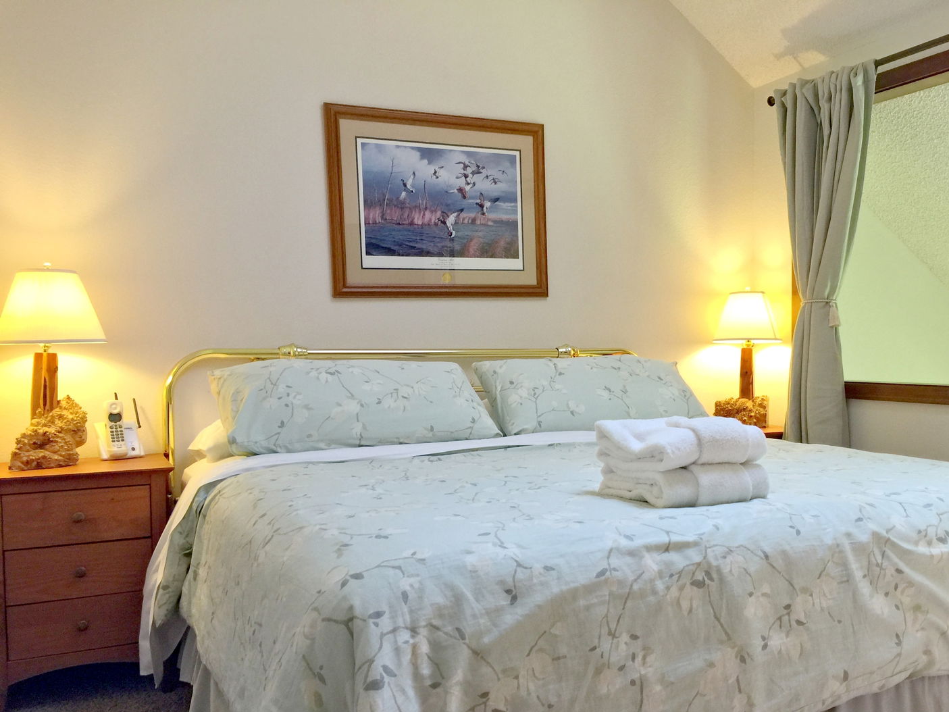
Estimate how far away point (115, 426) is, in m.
2.99
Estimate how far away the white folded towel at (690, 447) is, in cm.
197.9
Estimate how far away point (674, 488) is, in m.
1.95
